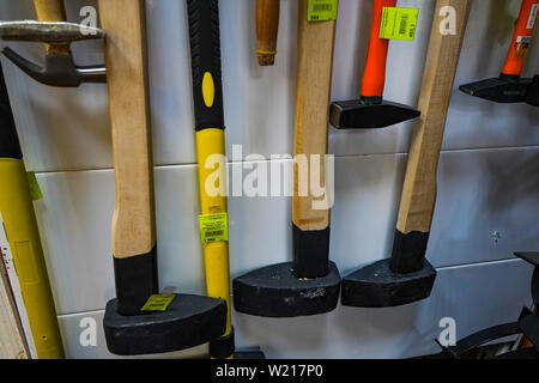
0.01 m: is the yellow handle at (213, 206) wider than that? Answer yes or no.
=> Yes.
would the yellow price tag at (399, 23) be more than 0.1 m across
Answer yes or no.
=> No.
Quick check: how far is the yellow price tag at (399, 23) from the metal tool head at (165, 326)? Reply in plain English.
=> Straight-line distance, the yellow price tag at (399, 23) to the metal tool head at (165, 326): 0.517 m.
